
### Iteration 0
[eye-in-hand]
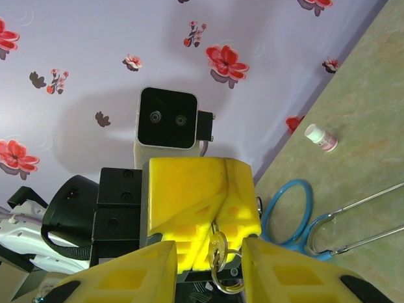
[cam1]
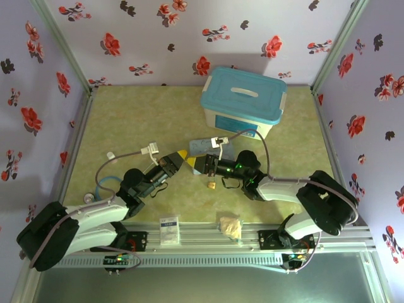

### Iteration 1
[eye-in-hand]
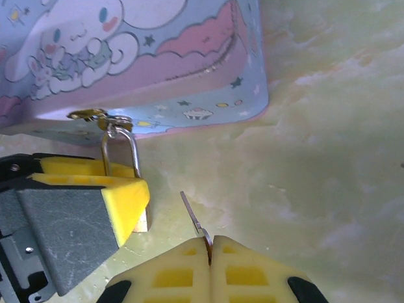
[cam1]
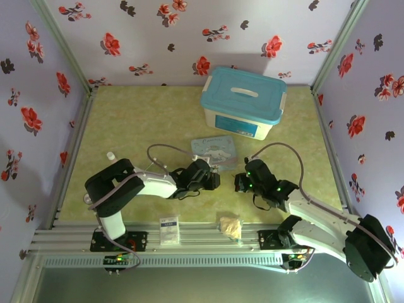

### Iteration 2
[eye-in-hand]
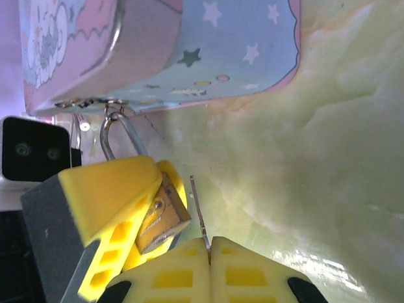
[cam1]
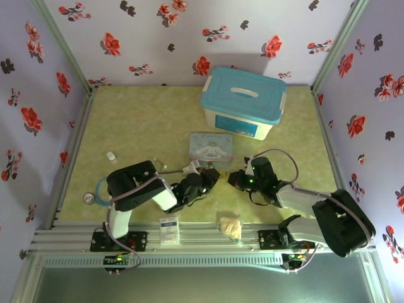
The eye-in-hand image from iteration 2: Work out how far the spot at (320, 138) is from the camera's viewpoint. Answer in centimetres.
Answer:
roughly 9.5 centimetres
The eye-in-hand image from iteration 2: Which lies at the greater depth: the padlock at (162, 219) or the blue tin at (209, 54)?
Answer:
the padlock
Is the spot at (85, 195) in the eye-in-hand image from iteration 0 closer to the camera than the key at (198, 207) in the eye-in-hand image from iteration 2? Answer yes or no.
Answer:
no
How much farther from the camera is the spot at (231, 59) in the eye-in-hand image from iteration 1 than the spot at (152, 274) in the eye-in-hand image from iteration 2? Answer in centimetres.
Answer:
2.6 centimetres
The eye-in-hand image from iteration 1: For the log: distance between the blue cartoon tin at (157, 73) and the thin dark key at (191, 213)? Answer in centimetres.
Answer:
roughly 9.6 centimetres
